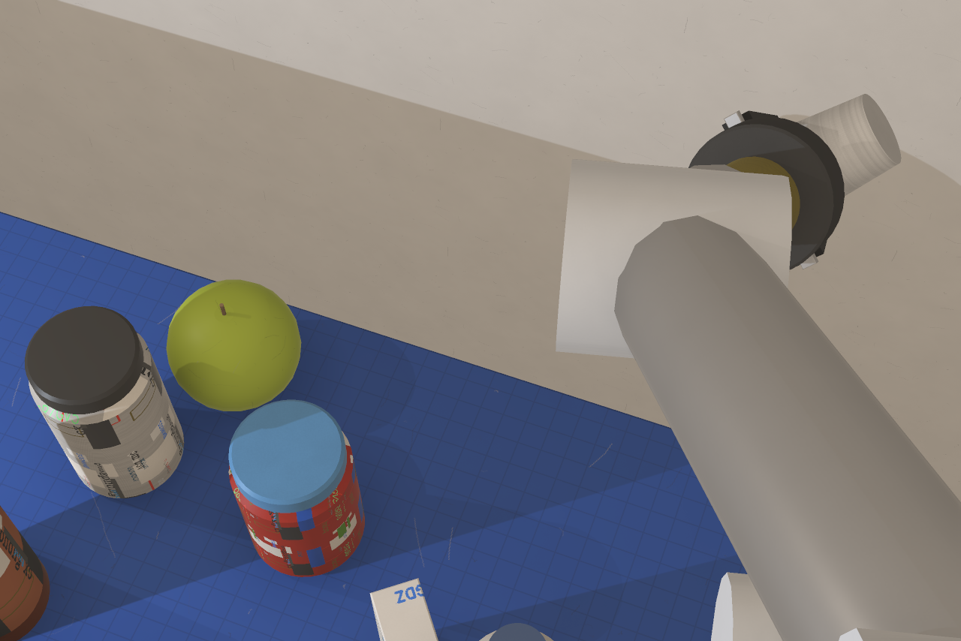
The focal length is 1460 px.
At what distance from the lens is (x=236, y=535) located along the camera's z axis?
88.9 cm

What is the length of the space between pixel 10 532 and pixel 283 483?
6.14 inches

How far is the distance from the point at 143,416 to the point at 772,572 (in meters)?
0.484

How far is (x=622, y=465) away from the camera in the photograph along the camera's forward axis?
90.9 cm

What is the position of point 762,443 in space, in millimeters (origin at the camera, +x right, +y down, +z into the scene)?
(92, 40, 473)

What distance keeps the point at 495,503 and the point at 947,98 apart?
46.5 centimetres

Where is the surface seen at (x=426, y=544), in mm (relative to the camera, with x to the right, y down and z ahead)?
(-33, 136, 884)

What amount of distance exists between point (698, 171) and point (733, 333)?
0.139 metres

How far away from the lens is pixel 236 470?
2.601 feet

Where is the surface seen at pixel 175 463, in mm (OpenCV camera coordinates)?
(-189, 89, 902)

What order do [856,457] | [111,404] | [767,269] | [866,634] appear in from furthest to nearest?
[111,404] > [767,269] > [856,457] > [866,634]

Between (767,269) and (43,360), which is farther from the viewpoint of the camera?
(43,360)

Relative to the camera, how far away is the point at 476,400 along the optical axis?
0.935 meters

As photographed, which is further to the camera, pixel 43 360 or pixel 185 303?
pixel 185 303

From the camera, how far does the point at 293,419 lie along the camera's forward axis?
0.808 metres

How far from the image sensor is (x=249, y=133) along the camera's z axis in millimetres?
1450

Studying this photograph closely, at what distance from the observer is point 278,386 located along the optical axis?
2.954 feet

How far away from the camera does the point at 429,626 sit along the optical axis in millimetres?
766

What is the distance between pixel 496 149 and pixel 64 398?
0.612 metres

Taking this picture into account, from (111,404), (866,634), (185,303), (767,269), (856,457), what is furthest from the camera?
(185,303)

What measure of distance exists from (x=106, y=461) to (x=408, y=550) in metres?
0.187

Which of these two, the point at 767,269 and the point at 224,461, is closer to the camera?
the point at 767,269

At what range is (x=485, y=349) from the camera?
164.5cm
